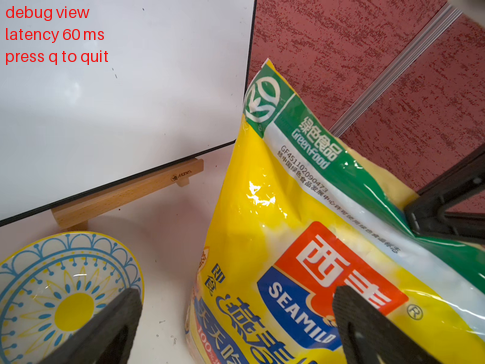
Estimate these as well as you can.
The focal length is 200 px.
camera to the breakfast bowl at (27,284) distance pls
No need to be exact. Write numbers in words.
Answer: One hundred ninety millimetres.
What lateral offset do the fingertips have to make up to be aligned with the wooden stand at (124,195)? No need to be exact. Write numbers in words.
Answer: One hundred thirty-six millimetres left.
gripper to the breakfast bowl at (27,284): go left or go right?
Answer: Left.
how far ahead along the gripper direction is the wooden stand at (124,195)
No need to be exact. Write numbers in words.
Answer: One hundred fifty-one millimetres.
